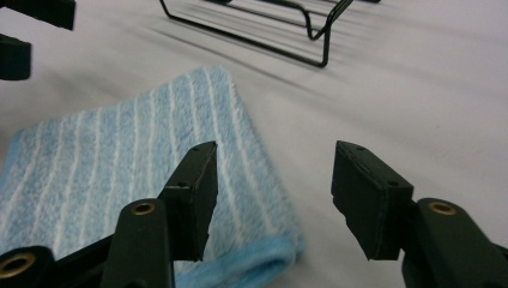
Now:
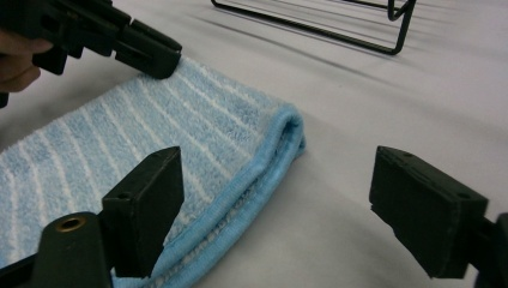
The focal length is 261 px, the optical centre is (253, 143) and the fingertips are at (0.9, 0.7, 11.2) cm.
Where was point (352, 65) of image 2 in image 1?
[288, 76]
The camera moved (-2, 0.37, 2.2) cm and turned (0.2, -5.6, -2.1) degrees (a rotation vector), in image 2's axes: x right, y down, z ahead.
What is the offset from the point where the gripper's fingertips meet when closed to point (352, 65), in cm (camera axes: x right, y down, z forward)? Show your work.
Same point in image 1: (288, 76)
Lens distortion: small
With the camera's turn undone = (288, 76) rotated by (-0.2, 5.6, 2.1) degrees = (317, 78)
Parallax in x = 317 - 352 = -35 px
Pixels from centre = 317 - 253 = 64 px
Depth = (focal length · move right - pixels from centre · move ahead) / parallax = (261 · (-2) - 64 · 2.2) / (-35) = (-522 - 140.8) / (-35) = -662.8 / (-35) = 18.9 cm
Right of the camera = (x - centre x) · depth / focal length = (352 - 253) · 18.9 / 261 = 7.2 cm
Down from the camera = (y - centre y) · depth / focal length = (65 - 143) · 18.9 / 261 = -5.6 cm
Offset = (right, down, depth) - fingertips = (7.2, -5.6, 18.9) - (0.9, 0.7, 11.2) = (6.3, -6.3, 7.7) cm
Between the fingers? no
